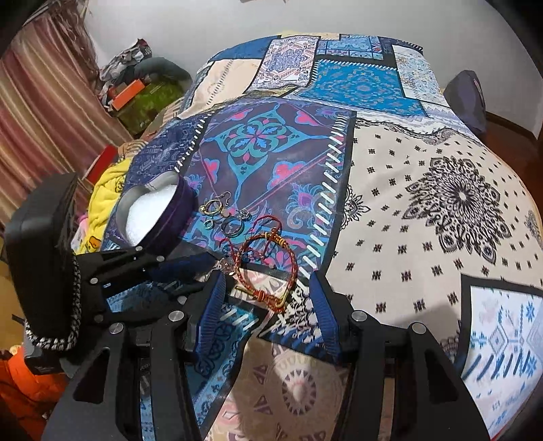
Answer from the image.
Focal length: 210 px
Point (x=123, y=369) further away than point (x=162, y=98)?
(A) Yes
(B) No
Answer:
B
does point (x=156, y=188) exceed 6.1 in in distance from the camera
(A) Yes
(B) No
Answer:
A
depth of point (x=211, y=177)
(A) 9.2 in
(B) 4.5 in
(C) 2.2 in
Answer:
A
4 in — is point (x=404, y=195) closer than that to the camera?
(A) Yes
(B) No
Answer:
B
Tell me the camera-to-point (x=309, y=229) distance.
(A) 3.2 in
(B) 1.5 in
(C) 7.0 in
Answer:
C
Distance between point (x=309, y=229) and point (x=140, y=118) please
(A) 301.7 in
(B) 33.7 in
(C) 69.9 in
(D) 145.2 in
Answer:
C
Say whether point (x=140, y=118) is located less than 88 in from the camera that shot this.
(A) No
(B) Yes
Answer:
B
